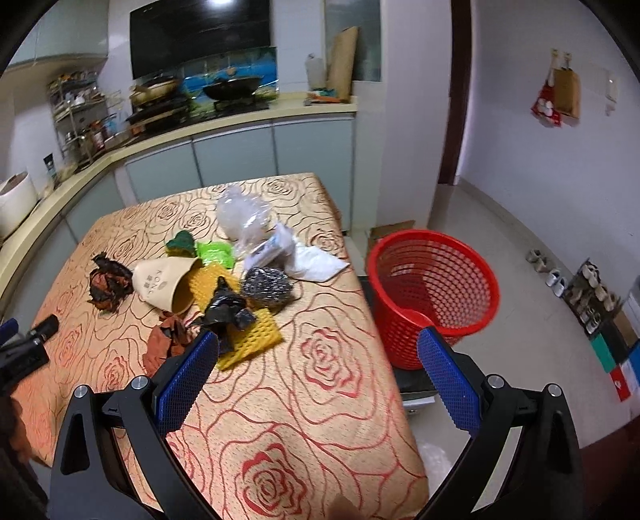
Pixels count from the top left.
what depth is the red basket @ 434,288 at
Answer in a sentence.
Relative to the camera, the red basket @ 434,288 sits at a depth of 44.0 cm.

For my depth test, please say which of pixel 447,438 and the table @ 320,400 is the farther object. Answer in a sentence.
Comparing how far pixel 447,438 and the table @ 320,400 are from the camera, the farther is pixel 447,438.

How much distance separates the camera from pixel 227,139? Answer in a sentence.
From where the picture was taken, pixel 227,139 is about 92.2 cm away.

